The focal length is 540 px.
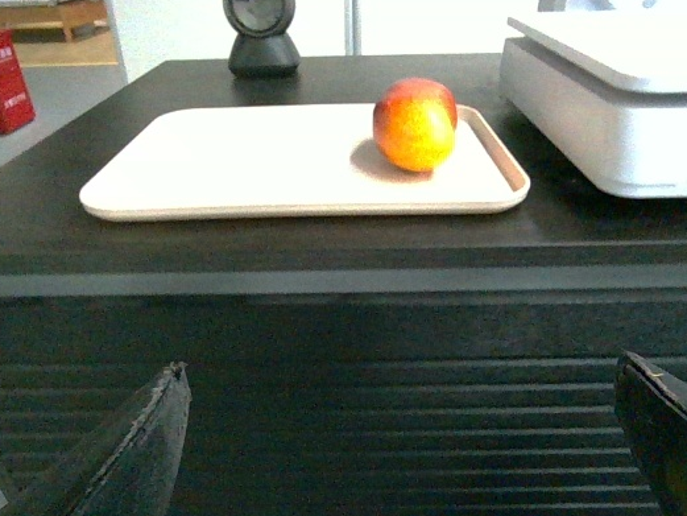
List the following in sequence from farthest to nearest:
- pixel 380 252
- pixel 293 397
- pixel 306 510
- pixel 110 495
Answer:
pixel 306 510 > pixel 293 397 > pixel 380 252 > pixel 110 495

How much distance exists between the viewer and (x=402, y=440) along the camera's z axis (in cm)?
37.7

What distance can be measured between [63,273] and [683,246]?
1.239ft

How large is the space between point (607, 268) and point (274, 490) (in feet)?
0.93

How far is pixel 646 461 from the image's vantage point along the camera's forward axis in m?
0.09

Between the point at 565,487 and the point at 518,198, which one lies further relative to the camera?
the point at 565,487

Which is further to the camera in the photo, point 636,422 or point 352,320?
point 352,320

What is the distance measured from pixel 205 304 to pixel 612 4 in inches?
21.85

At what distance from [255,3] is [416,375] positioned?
0.55m

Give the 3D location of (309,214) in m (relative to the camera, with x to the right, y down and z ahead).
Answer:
(-0.023, -0.029, 0.353)

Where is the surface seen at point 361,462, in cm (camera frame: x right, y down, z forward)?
(1.3, 14.9, 38.7)

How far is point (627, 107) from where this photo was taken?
0.30 metres

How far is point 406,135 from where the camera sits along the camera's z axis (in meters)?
0.37

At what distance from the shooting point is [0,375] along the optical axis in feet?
1.22

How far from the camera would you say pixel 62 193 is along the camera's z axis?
404 mm

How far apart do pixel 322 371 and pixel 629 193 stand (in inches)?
8.77

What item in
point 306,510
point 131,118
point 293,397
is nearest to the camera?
point 293,397

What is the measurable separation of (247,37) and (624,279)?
0.57m

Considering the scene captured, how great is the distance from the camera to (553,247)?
314mm

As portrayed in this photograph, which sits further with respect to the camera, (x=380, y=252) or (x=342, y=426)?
(x=342, y=426)

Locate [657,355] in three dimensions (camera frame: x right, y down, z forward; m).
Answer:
(0.205, 0.064, 0.342)

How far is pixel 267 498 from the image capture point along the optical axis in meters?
0.40

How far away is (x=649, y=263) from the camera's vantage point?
31.4cm
